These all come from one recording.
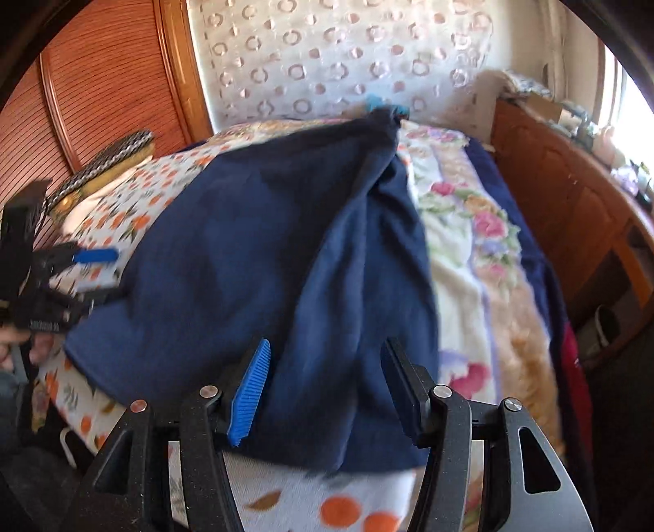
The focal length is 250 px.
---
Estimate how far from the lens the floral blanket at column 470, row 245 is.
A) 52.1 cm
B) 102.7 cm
A)
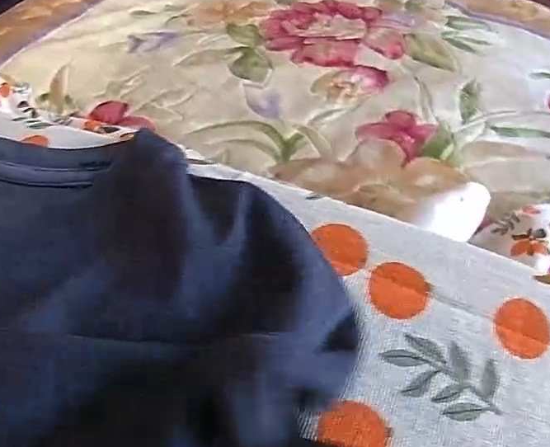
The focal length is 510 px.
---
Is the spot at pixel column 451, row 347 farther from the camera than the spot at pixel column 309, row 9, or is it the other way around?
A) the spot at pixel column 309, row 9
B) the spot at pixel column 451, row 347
A)
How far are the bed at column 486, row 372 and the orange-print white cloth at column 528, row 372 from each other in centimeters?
1.3 cm
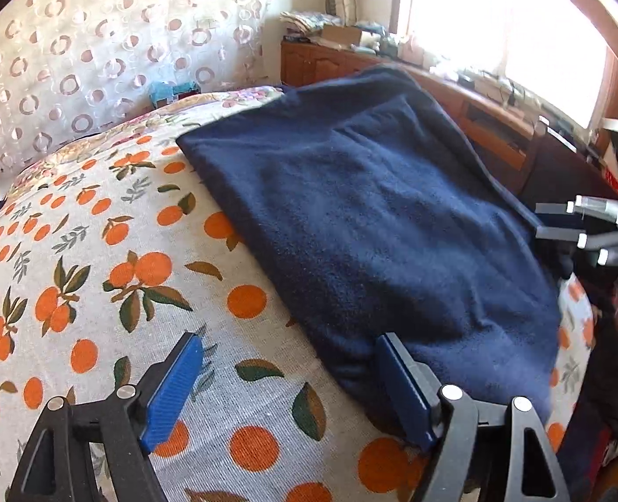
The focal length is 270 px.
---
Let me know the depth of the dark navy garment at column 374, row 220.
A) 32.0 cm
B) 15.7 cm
B)
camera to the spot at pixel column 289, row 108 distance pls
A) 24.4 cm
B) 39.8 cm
A)
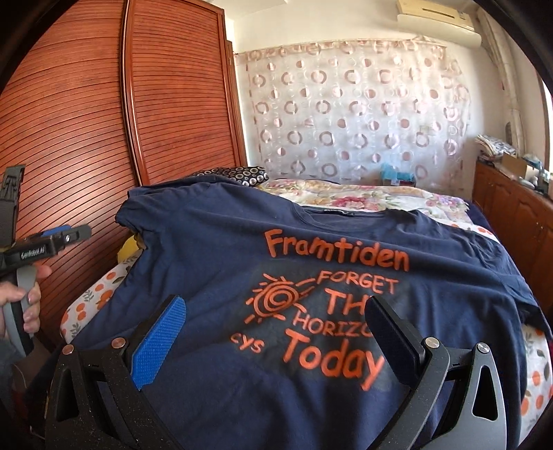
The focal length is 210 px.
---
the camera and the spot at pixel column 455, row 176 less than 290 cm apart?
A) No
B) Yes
B)
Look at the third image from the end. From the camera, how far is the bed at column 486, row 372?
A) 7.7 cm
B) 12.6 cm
B)
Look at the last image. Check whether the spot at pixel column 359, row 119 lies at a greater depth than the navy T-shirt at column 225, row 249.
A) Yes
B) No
A)
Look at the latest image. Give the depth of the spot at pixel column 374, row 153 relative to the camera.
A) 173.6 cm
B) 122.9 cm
A)
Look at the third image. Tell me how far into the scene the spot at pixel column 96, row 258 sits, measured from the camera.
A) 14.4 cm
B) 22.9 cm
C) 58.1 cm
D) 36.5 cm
A)
